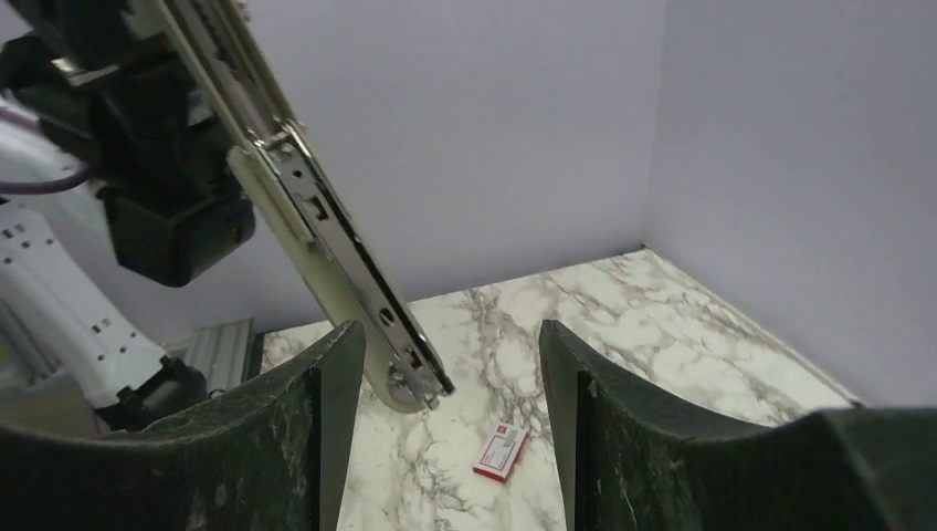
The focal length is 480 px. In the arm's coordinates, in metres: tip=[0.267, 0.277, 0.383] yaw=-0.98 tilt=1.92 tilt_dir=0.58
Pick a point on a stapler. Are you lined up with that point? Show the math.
Stapler: pixel (332, 245)
Where the gripper would land, going straight down: below the image
Offset right in the image ~ -0.049 m
Offset up in the image ~ 0.046 m
Image right, in the arm's axes = (cos(yaw), sin(yaw)) = (cos(-0.98), sin(-0.98)) = (0.557, -0.830)
Image up, in the arm's axes = (-sin(yaw), cos(yaw)) = (0.830, 0.557)
Move = offset right * image right + offset up * image up = -0.049 * (0.557, -0.830) + 0.046 * (0.830, 0.557) = (0.011, 0.066) m
New position = tip + move = (0.267, 0.277) + (0.011, 0.066) = (0.278, 0.343) m
Length of the move = sqrt(0.011**2 + 0.066**2) = 0.067 m
Lined up (within 0.02 m)? 0.067 >= 0.02, so no
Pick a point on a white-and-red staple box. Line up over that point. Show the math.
White-and-red staple box: pixel (499, 453)
Where the gripper would land, going straight down: below the image
Offset right in the image ~ 0.022 m
Offset up in the image ~ 0.243 m
Image right, in the arm's axes = (cos(yaw), sin(yaw)) = (cos(-0.98), sin(-0.98)) = (0.557, -0.830)
Image up, in the arm's axes = (-sin(yaw), cos(yaw)) = (0.830, 0.557)
Move = offset right * image right + offset up * image up = 0.022 * (0.557, -0.830) + 0.243 * (0.830, 0.557) = (0.214, 0.117) m
New position = tip + move = (0.267, 0.277) + (0.214, 0.117) = (0.481, 0.394) m
Length of the move = sqrt(0.214**2 + 0.117**2) = 0.244 m
Lined up before the move (within 0.02 m)? 0.244 >= 0.02, so no
